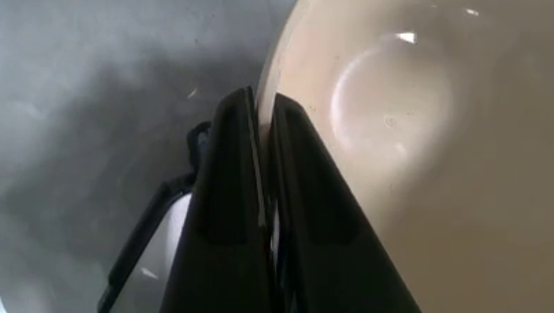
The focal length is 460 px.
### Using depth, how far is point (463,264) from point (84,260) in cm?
About 63.1 centimeters.

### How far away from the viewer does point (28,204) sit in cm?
About 62.0 centimeters.

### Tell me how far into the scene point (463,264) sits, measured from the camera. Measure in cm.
About 17.5 centimeters.

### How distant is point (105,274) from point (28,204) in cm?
About 16.3 centimeters.

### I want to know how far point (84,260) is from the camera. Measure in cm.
About 67.6 centimeters.

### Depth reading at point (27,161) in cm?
About 60.2 centimeters.

